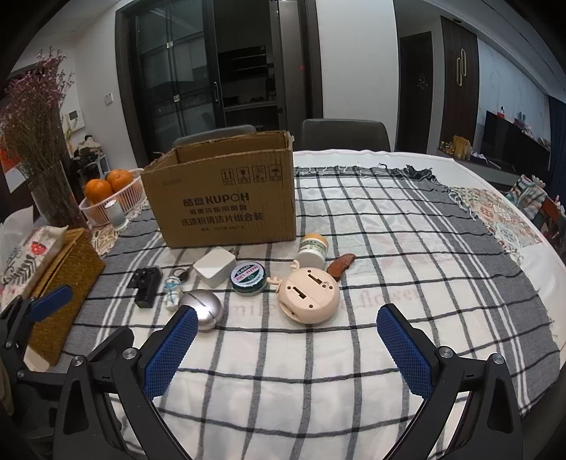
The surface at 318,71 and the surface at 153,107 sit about 130.0 centimetres from each other.
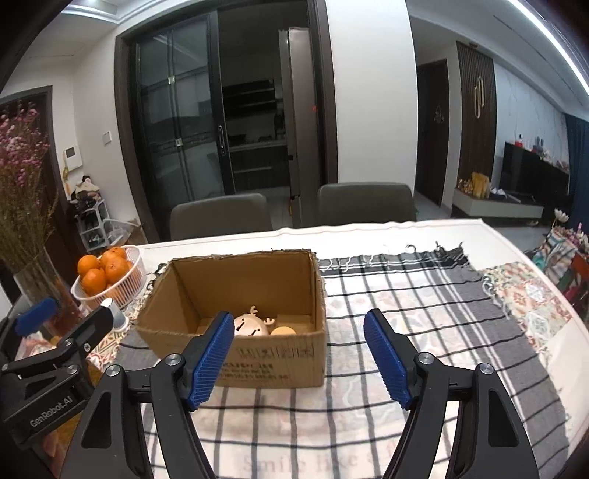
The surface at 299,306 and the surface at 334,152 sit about 122.4 centimetres from each other.
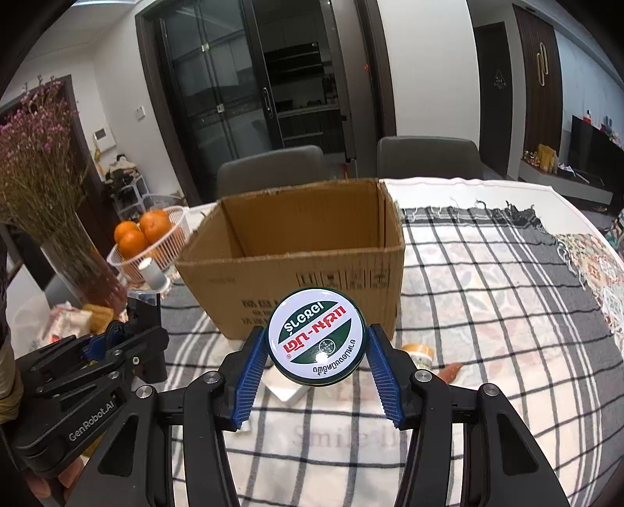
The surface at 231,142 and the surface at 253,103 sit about 32.3 centimetres from each other.
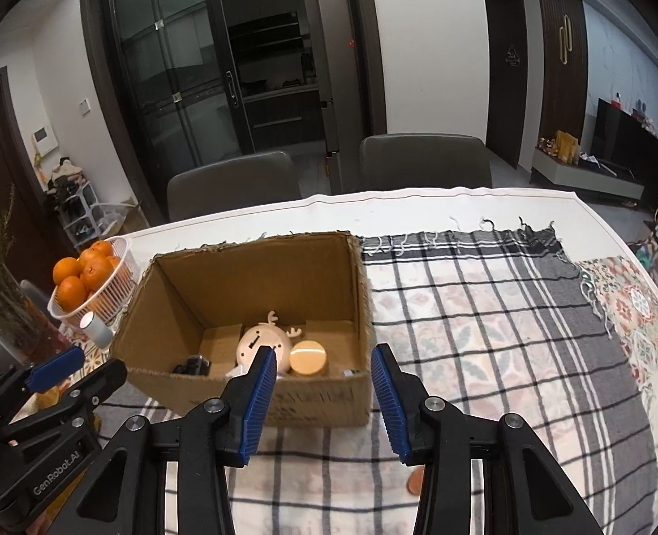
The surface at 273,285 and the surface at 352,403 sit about 16.5 centimetres from each other.
